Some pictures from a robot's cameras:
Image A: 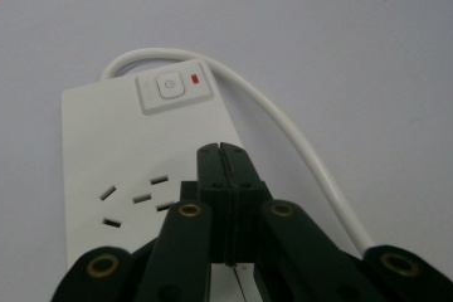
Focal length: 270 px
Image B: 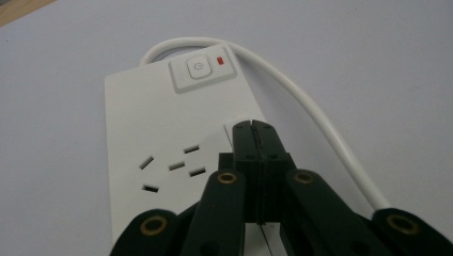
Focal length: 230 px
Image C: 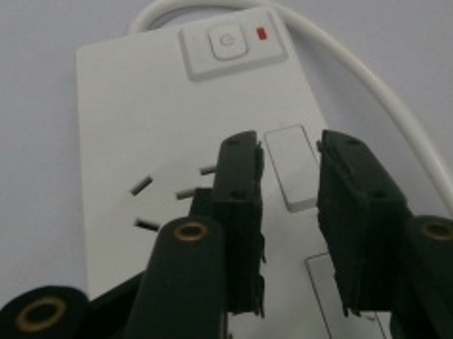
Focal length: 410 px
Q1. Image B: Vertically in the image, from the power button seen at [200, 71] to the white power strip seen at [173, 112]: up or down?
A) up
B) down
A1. B) down

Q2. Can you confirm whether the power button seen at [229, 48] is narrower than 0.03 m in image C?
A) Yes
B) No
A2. A) Yes

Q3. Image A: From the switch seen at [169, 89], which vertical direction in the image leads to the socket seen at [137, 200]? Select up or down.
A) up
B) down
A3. B) down

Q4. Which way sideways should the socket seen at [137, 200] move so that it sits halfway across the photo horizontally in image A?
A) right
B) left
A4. A) right

